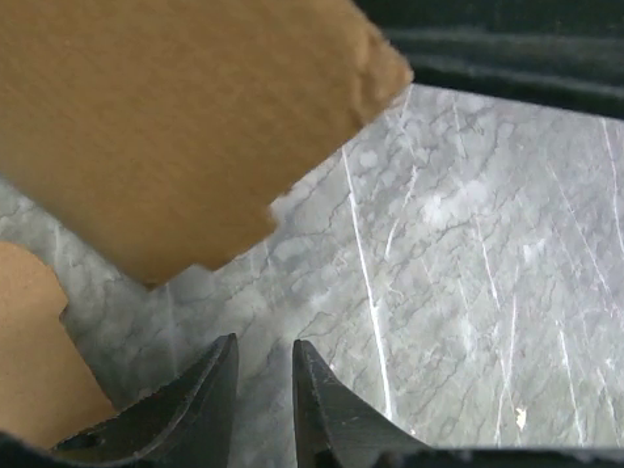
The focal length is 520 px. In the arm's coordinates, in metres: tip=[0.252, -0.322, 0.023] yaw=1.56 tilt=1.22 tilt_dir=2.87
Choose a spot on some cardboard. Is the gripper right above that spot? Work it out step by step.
Cardboard: at (155, 102)
Where the gripper would land: (245, 353)
Error right in the image ≈ -0.057 m
Error up in the image ≈ 0.025 m
Image right, in the arm's axes = (cos(yaw), sin(yaw)) = (cos(1.56), sin(1.56)) = (0.011, 1.000)
Image up, in the arm's axes = (-sin(yaw), cos(yaw)) = (-1.000, 0.011)
Move = error right * image right + error up * image up = -0.057 * (0.011, 1.000) + 0.025 * (-1.000, 0.011) = (-0.026, -0.057) m
New position = tip + move = (0.252, -0.322) + (-0.026, -0.057) = (0.226, -0.379) m
Distance to move = sqrt((-0.026)^2 + (-0.057)^2) = 0.063 m
Lined up (within 0.02 m)? 0.063 >= 0.02, so no
